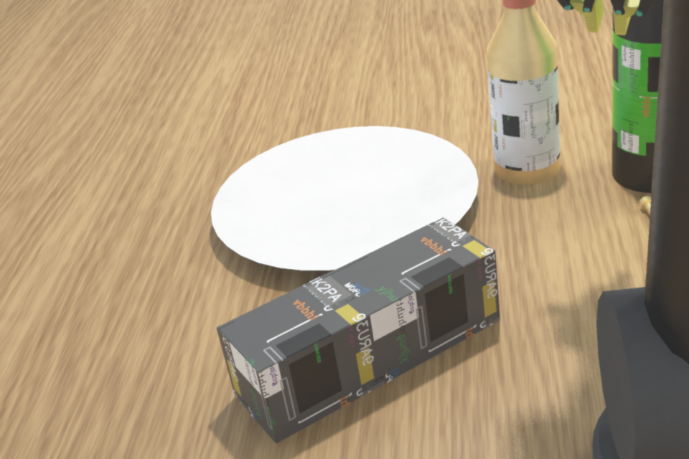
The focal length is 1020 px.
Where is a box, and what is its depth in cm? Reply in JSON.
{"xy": [359, 326], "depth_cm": 73.8}
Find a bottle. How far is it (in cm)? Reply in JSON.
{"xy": [524, 96], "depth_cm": 93.6}
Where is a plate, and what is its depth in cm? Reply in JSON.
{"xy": [341, 196], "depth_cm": 101.1}
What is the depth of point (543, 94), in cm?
93.8
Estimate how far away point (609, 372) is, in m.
0.624
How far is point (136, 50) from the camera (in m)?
1.424
